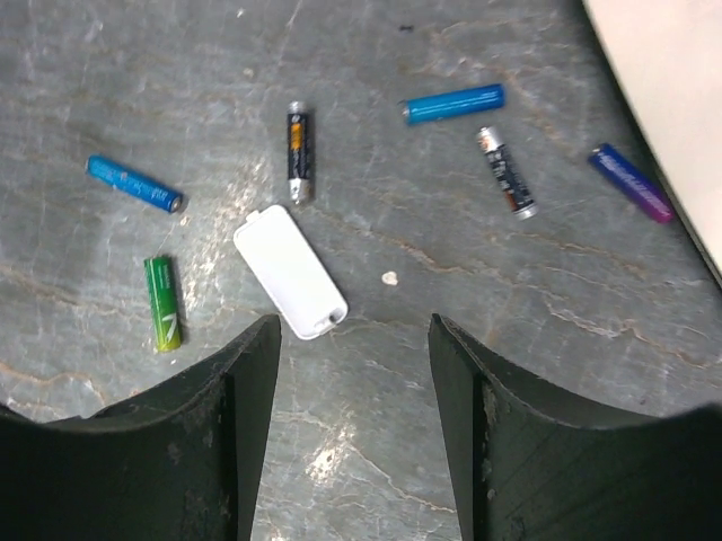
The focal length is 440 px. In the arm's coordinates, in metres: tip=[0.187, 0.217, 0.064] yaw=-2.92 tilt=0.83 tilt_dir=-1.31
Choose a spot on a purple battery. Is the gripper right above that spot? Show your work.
Purple battery: pixel (605, 158)
Where the gripper would land: (358, 304)
Gap right in the image ≈ 0.107 m
Gap up in the image ≈ 0.063 m
Image right, in the arm's axes = (cos(yaw), sin(yaw)) = (cos(-2.92), sin(-2.92)) = (-0.976, -0.220)
Image up, in the arm's axes = (-sin(yaw), cos(yaw)) = (0.220, -0.976)
Move = gap right * image right + gap up * image up = 0.107 * (-0.976, -0.220) + 0.063 * (0.220, -0.976) = (-0.091, -0.085) m
New position = tip + move = (0.187, 0.217) + (-0.091, -0.085) = (0.096, 0.132) m
Length of the move = sqrt((-0.091)^2 + (-0.085)^2) = 0.125 m
Lined up (within 0.02 m)? 0.125 >= 0.02, so no
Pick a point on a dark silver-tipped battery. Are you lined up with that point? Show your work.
Dark silver-tipped battery: pixel (512, 185)
Where the gripper would land: (358, 304)
Gap right in the image ≈ 0.067 m
Gap up in the image ≈ 0.053 m
Image right, in the arm's axes = (cos(yaw), sin(yaw)) = (cos(-2.92), sin(-2.92)) = (-0.976, -0.220)
Image up, in the arm's axes = (-sin(yaw), cos(yaw)) = (0.220, -0.976)
Move = gap right * image right + gap up * image up = 0.067 * (-0.976, -0.220) + 0.053 * (0.220, -0.976) = (-0.054, -0.066) m
New position = tip + move = (0.187, 0.217) + (-0.054, -0.066) = (0.133, 0.151) m
Length of the move = sqrt((-0.054)^2 + (-0.066)^2) = 0.085 m
Lined up (within 0.02 m)? 0.085 >= 0.02, so no
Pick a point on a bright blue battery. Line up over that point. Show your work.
Bright blue battery: pixel (129, 180)
Where the gripper would land: (358, 304)
Gap right in the image ≈ -0.100 m
Gap up in the image ≈ 0.057 m
Image right, in the arm's axes = (cos(yaw), sin(yaw)) = (cos(-2.92), sin(-2.92)) = (-0.976, -0.220)
Image up, in the arm's axes = (-sin(yaw), cos(yaw)) = (0.220, -0.976)
Move = gap right * image right + gap up * image up = -0.100 * (-0.976, -0.220) + 0.057 * (0.220, -0.976) = (0.110, -0.034) m
New position = tip + move = (0.187, 0.217) + (0.110, -0.034) = (0.297, 0.183) m
Length of the move = sqrt(0.110^2 + (-0.034)^2) = 0.115 m
Lined up already (within 0.02 m)? 0.115 >= 0.02, so no
